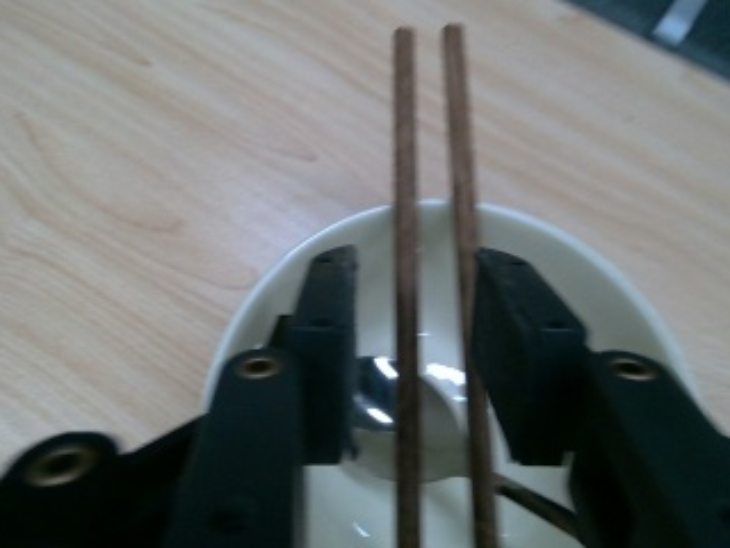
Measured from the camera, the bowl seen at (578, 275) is 5.5 inches away.
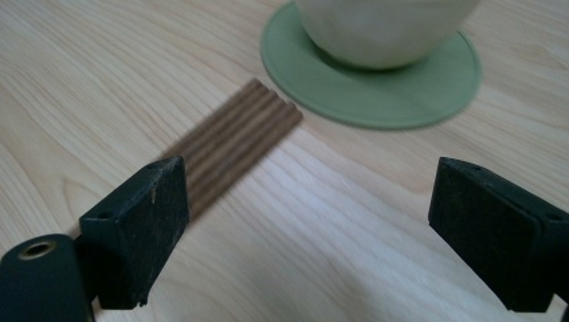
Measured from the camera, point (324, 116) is 7.0 inches away.
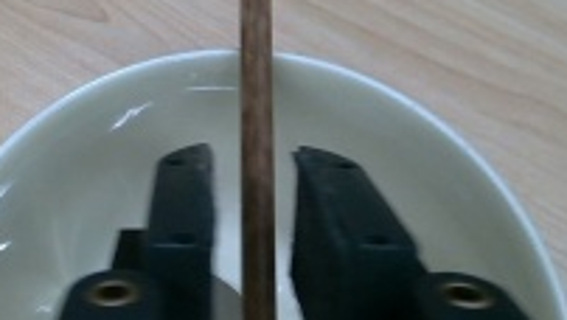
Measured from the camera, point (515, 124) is 8.8 inches away.
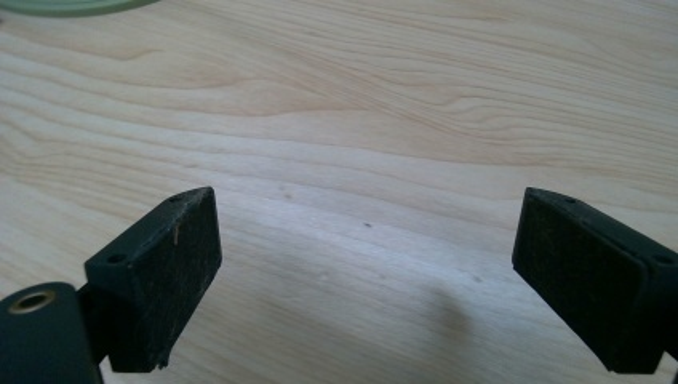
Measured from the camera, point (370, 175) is 5.5 inches away.
